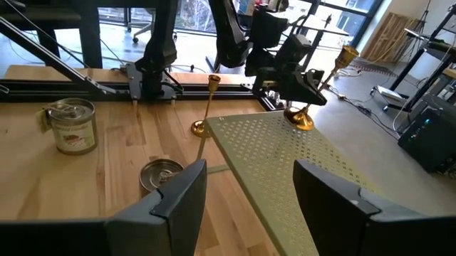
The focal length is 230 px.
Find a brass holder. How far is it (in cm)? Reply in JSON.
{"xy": [197, 128], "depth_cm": 62.7}
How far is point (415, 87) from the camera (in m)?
3.778
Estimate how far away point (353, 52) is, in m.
0.349
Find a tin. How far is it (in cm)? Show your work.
Position in the image: (70, 113)
Edges: (69, 98), (74, 154)
Span in pixels = sqrt((74 - 69)^2 + (154 - 98)^2) = 56 px
Physical span ≈ 11.6 cm
Distance = focal length * physical span / span in pixels = 230 * 11.6 / 56 = 47.6 cm
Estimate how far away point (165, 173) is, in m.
0.385
